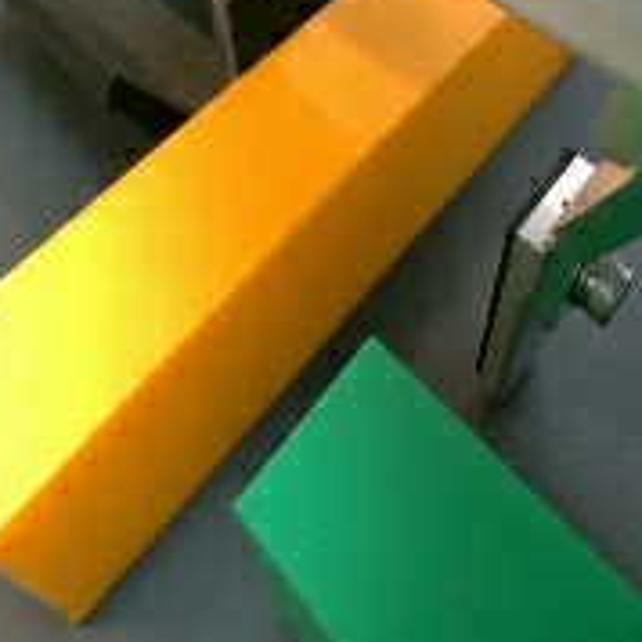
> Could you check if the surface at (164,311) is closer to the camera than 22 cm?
yes
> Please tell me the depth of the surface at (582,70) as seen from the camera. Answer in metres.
0.186 m
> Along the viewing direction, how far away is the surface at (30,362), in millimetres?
106 mm
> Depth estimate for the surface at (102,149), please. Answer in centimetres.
18.8 cm
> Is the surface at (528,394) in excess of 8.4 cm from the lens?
yes
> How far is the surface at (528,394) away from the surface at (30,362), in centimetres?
10.8 cm
